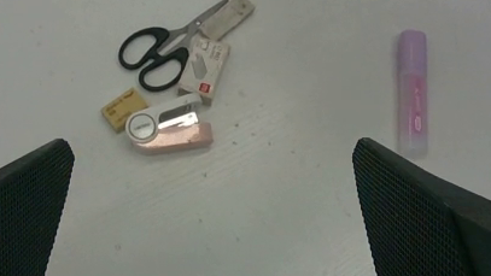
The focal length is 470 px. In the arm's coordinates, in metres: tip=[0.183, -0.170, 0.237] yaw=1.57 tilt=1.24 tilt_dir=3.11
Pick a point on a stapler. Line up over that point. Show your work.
Stapler: pixel (175, 135)
Going straight down, the gripper lands at: (193, 242)
Error right in the picture ≈ -0.016 m
Error up in the picture ≈ 0.077 m
Picture right, in the arm's axes = (cos(yaw), sin(yaw)) = (cos(1.57), sin(1.57)) = (0.001, 1.000)
Picture up, in the arm's axes = (-sin(yaw), cos(yaw)) = (-1.000, 0.001)
Move = error right × picture right + error up × picture up = -0.016 × (0.001, 1.000) + 0.077 × (-1.000, 0.001) = (-0.077, -0.016) m
New position = tip + move = (0.183, -0.170) + (-0.077, -0.016) = (0.106, -0.186) m
Length of the move = √((-0.077)² + (-0.016)²) = 0.079 m
Already lined up (within 0.02 m)? 0.079 ≥ 0.02, so no
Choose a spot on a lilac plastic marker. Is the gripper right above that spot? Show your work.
Lilac plastic marker: pixel (413, 92)
Going straight down, the gripper lands at: (193, 242)
Error right in the picture ≈ 0.192 m
Error up in the picture ≈ 0.127 m
Picture right, in the arm's axes = (cos(yaw), sin(yaw)) = (cos(1.57), sin(1.57)) = (0.001, 1.000)
Picture up, in the arm's axes = (-sin(yaw), cos(yaw)) = (-1.000, 0.001)
Move = error right × picture right + error up × picture up = 0.192 × (0.001, 1.000) + 0.127 × (-1.000, 0.001) = (-0.127, 0.192) m
New position = tip + move = (0.183, -0.170) + (-0.127, 0.192) = (0.056, 0.022) m
Length of the move = √((-0.127)² + 0.192²) = 0.230 m
Lined up (within 0.02 m)? 0.230 ≥ 0.02, so no
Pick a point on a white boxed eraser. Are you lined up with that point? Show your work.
White boxed eraser: pixel (204, 70)
Going straight down, the gripper lands at: (193, 242)
Error right in the picture ≈ 0.006 m
Error up in the picture ≈ 0.136 m
Picture right, in the arm's axes = (cos(yaw), sin(yaw)) = (cos(1.57), sin(1.57)) = (0.001, 1.000)
Picture up, in the arm's axes = (-sin(yaw), cos(yaw)) = (-1.000, 0.001)
Move = error right × picture right + error up × picture up = 0.006 × (0.001, 1.000) + 0.136 × (-1.000, 0.001) = (-0.136, 0.006) m
New position = tip + move = (0.183, -0.170) + (-0.136, 0.006) = (0.047, -0.164) m
Length of the move = √((-0.136)² + 0.006²) = 0.136 m
Lined up (within 0.02 m)? 0.136 ≥ 0.02, so no
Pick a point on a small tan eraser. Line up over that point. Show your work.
Small tan eraser: pixel (126, 110)
Going straight down, the gripper lands at: (193, 242)
Error right in the picture ≈ -0.057 m
Error up in the picture ≈ 0.100 m
Picture right, in the arm's axes = (cos(yaw), sin(yaw)) = (cos(1.57), sin(1.57)) = (0.001, 1.000)
Picture up, in the arm's axes = (-sin(yaw), cos(yaw)) = (-1.000, 0.001)
Move = error right × picture right + error up × picture up = -0.057 × (0.001, 1.000) + 0.100 × (-1.000, 0.001) = (-0.100, -0.057) m
New position = tip + move = (0.183, -0.170) + (-0.100, -0.057) = (0.083, -0.227) m
Length of the move = √((-0.100)² + (-0.057)²) = 0.115 m
Already lined up (within 0.02 m)? 0.115 ≥ 0.02, so no
